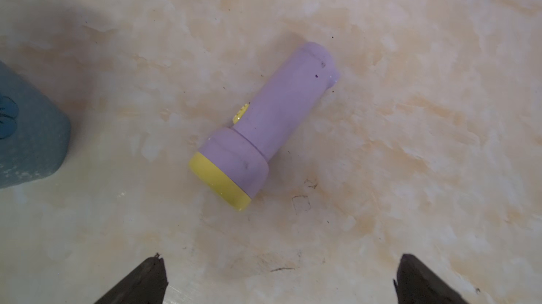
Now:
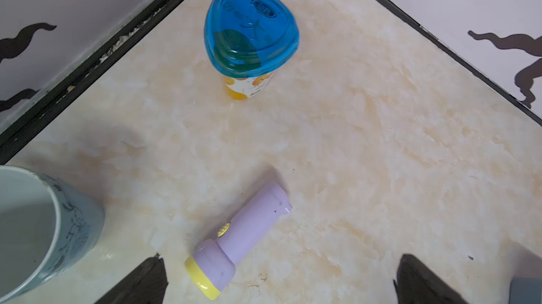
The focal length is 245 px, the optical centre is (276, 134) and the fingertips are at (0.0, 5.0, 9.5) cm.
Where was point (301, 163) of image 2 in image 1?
[343, 28]
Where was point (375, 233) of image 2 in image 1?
[468, 109]
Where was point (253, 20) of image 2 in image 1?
out of view
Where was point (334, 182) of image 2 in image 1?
[395, 48]
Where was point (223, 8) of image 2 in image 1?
out of view
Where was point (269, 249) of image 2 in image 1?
[315, 145]
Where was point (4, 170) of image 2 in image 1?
out of view
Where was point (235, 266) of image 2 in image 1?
[268, 163]
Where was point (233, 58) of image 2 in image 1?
out of view
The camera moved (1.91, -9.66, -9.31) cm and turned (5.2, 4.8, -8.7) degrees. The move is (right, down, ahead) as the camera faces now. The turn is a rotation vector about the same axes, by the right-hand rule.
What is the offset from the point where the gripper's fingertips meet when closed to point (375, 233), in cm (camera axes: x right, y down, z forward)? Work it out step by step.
Same point in image 1: (468, 109)
Lens distortion: small, but non-square pixels can throw off triangulation
Estimated depth: about 31.8 cm
Right of the camera: about 12.8 cm
Down from the camera: about 12.0 cm
From the fingertips = (right, down, depth) - fingertips = (12.8, 12.0, 31.8) - (0.0, 5.0, 9.5) = (12.8, 7.0, 22.3) cm
Between the fingers? no
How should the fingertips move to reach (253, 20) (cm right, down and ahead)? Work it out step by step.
Same point in image 1: out of view, so can't triangulate
Estimated depth: about 24.1 cm
Right of the camera: about -2.3 cm
Down from the camera: about -10.6 cm
From the fingertips = (right, down, depth) - fingertips = (-2.3, -10.6, 24.1) - (0.0, 5.0, 9.5) = (-2.3, -15.6, 14.6) cm
Between the fingers? no
